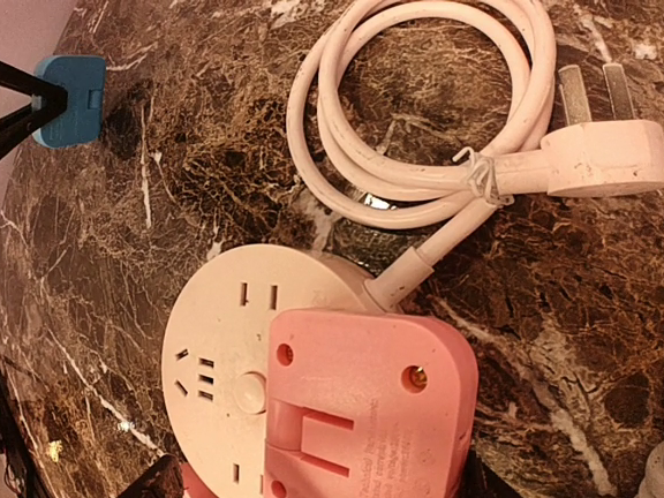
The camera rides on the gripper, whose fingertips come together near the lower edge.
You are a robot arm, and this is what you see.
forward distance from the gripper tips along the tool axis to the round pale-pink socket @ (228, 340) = 4.8 cm
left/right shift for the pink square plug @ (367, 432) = 1.2 cm right
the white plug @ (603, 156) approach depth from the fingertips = 1.5 cm
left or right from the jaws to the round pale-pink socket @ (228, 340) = Left
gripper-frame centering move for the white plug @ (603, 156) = 6.6 cm right; 8.2 cm up
